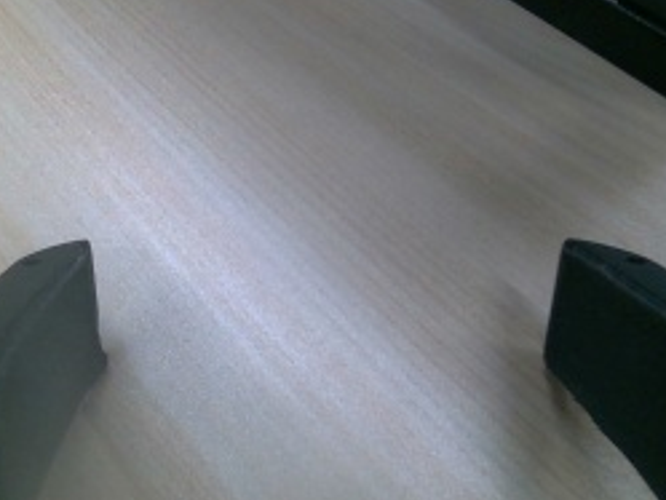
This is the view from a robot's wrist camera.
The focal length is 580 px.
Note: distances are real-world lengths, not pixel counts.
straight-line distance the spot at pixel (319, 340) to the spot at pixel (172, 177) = 4.6 centimeters
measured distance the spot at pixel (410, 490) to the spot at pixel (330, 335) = 2.8 centimeters
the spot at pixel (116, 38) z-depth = 13.6 centimeters
